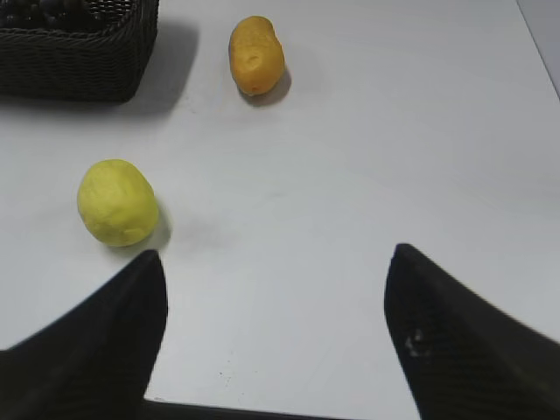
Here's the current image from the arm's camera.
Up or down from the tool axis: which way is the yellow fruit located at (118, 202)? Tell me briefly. You'd move down.
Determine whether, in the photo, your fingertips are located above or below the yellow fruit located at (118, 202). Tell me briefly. The fingertips appear below the yellow fruit located at (118, 202) in the photo.
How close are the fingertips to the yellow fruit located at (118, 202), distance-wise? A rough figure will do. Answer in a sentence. Right now, the yellow fruit located at (118, 202) is 271 millimetres from the gripper tips.
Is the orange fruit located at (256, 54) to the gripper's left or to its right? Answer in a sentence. In the photo, the orange fruit located at (256, 54) is found to the left of the gripper.
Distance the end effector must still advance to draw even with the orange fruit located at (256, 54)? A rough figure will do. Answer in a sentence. Counting only the direction the gripper points, the orange fruit located at (256, 54) is ahead of the jaw tips by 406 millimetres.
